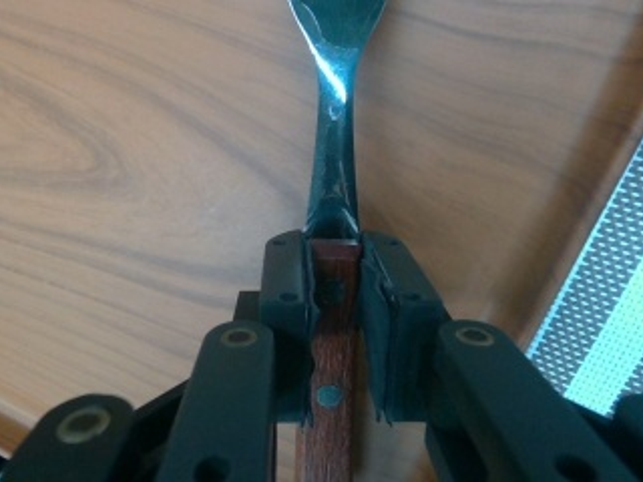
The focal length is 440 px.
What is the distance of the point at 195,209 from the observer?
0.427 feet

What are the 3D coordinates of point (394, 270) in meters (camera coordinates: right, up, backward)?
(0.014, -0.005, -0.083)

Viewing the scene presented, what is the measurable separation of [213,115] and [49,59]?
0.188 ft

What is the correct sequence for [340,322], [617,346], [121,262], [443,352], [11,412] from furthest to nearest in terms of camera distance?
[11,412] → [121,262] → [617,346] → [340,322] → [443,352]

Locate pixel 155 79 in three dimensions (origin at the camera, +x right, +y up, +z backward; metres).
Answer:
(-0.048, 0.047, -0.123)

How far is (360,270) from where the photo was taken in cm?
9.2

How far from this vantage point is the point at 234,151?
12.3cm

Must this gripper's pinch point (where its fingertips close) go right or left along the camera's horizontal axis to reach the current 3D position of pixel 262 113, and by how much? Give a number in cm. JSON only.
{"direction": "left", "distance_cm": 1.8}

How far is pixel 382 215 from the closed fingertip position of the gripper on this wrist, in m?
0.02

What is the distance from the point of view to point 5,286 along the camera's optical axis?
154 mm

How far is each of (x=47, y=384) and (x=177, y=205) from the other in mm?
94

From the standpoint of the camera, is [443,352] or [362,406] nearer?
[443,352]

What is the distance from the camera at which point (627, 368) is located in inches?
4.54

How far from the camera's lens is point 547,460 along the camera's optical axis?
4.8cm

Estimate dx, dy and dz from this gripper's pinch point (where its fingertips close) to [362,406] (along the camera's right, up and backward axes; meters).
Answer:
(0.010, -0.041, -0.013)

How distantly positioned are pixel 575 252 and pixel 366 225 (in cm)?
4.7

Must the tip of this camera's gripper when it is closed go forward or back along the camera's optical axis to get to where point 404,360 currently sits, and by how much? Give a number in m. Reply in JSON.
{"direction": "back", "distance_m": 0.037}

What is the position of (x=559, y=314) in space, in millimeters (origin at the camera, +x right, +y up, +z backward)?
(61, -19, -116)

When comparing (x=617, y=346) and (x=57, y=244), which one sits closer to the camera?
(x=617, y=346)

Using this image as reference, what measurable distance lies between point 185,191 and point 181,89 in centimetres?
2.9

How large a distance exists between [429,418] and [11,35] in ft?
0.52

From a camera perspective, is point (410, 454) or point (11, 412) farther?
point (11, 412)

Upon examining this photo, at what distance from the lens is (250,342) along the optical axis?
0.07 metres

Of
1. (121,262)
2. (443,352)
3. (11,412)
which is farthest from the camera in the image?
(11,412)

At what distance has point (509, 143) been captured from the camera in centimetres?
10.7

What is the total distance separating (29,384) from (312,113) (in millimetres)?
150

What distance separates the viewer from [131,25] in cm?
12.1
